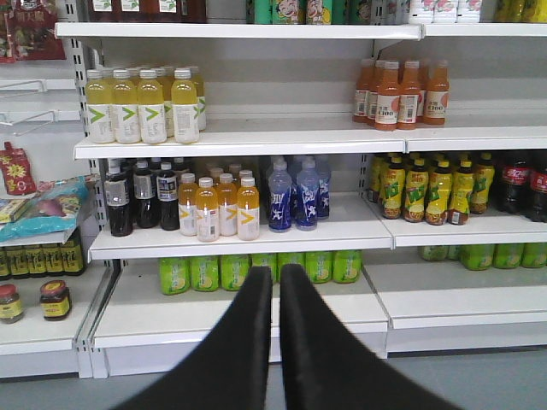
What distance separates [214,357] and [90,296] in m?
1.493

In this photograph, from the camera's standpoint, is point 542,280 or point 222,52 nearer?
point 222,52

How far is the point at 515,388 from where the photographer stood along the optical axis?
1291mm

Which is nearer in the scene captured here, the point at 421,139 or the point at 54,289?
the point at 421,139

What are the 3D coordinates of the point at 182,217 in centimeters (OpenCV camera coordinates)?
(-26.3, 7.7, 124.7)

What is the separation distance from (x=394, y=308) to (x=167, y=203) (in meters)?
0.796

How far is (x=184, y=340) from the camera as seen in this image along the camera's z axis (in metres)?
1.261

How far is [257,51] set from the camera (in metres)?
1.373

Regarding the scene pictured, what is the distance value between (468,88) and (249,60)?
0.764 metres

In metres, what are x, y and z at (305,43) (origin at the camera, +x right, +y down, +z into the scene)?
(0.110, -0.481, 1.378)

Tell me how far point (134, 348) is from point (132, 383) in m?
0.119

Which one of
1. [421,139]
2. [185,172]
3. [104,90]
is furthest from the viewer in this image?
[185,172]

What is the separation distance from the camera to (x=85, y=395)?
4.148 ft

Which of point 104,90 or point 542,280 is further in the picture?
point 542,280

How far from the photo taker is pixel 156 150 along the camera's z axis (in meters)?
1.125

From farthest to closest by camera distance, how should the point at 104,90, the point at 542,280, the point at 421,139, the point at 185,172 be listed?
the point at 542,280 > the point at 185,172 > the point at 421,139 > the point at 104,90

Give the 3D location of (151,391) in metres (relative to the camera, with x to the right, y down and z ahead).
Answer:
(-0.017, 0.029, 0.062)

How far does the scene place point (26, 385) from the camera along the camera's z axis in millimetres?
1295

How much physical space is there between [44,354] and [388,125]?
4.022 ft

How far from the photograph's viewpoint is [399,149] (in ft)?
3.904

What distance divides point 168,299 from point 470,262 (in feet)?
3.533

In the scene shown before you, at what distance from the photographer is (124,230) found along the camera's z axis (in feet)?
4.240

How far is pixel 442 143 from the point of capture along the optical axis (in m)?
1.191
